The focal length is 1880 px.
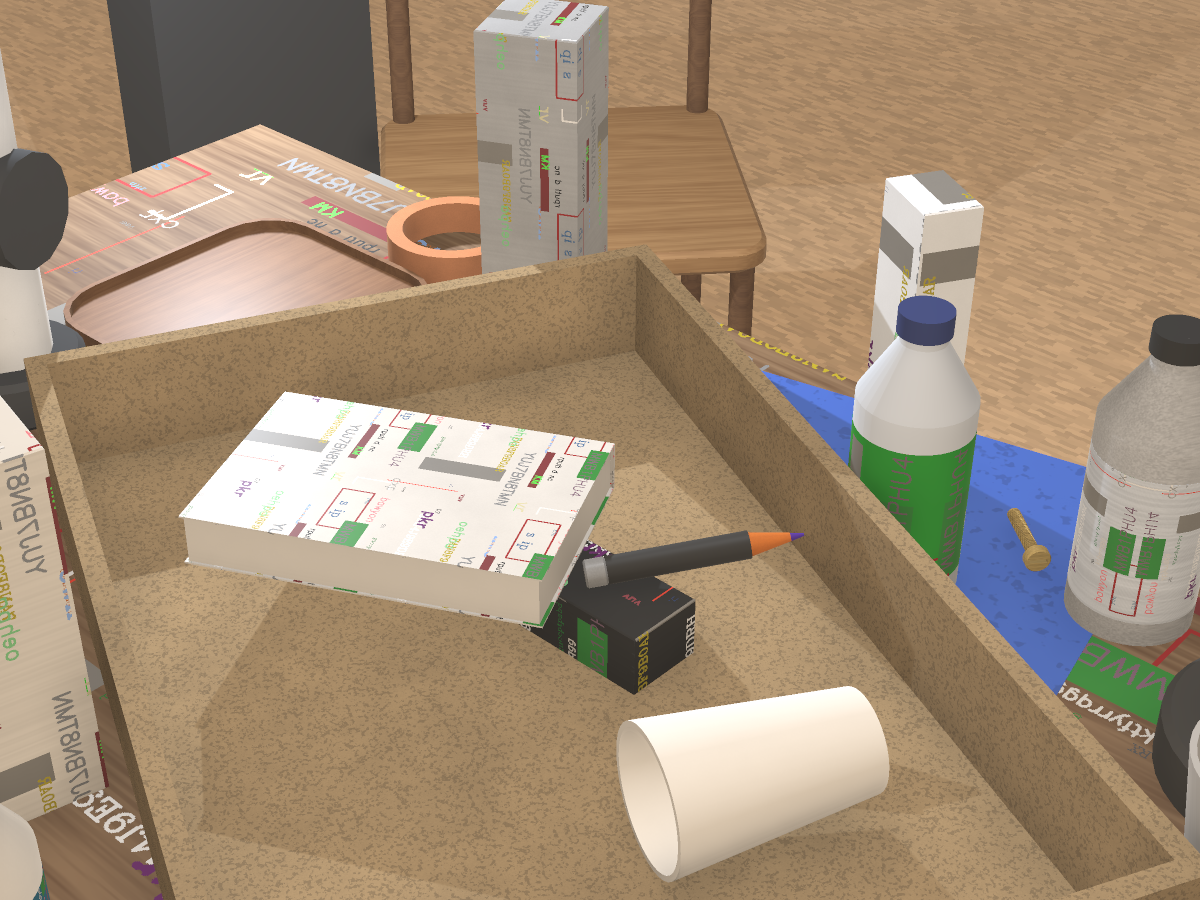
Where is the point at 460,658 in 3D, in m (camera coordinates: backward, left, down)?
(-0.995, 0.074, 0.110)

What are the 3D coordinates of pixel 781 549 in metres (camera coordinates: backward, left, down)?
(-1.077, -0.104, 0.057)

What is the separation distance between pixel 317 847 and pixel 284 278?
0.567 metres

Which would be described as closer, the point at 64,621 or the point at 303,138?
the point at 64,621

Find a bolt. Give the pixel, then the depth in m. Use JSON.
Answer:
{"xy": [1033, 551], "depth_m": 1.057}

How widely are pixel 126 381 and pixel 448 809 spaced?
37.9 centimetres

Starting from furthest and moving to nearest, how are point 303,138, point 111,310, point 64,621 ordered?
point 303,138 → point 111,310 → point 64,621

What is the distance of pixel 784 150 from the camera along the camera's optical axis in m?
3.436

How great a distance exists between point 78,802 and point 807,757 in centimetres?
35.3

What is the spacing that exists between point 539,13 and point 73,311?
387mm

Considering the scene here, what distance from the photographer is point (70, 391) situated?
1.121m

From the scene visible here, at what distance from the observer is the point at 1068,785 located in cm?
84.6

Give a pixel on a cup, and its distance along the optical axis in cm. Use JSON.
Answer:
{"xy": [745, 773], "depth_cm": 83.4}

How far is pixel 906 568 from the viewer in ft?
3.124

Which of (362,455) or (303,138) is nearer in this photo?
(362,455)

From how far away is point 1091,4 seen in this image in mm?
4068

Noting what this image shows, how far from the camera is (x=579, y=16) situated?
1207 millimetres

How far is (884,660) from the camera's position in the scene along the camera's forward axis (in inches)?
39.17

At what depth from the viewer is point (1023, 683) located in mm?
870
